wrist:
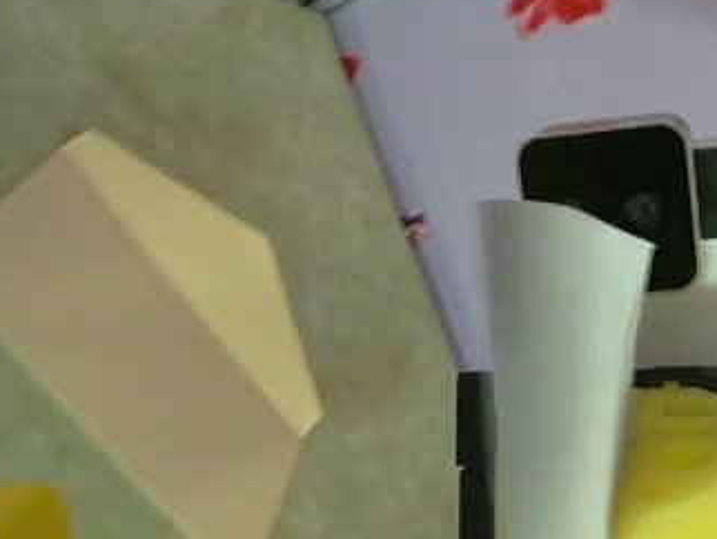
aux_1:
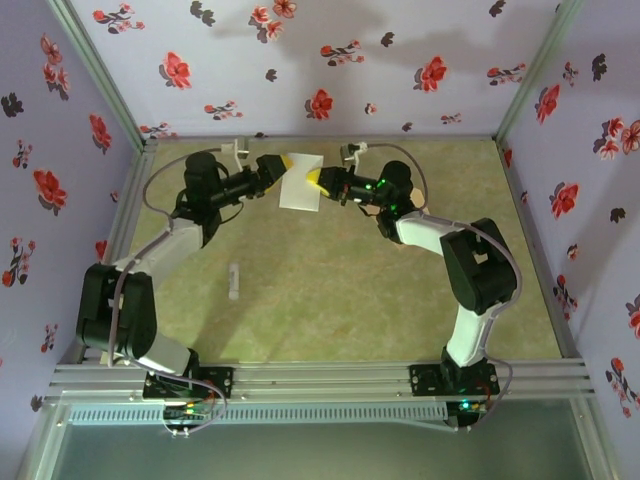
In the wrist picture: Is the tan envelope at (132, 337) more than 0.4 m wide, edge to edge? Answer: No.
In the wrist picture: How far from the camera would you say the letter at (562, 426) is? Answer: 0.126 m.
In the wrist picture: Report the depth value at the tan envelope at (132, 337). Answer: 0.442 m.
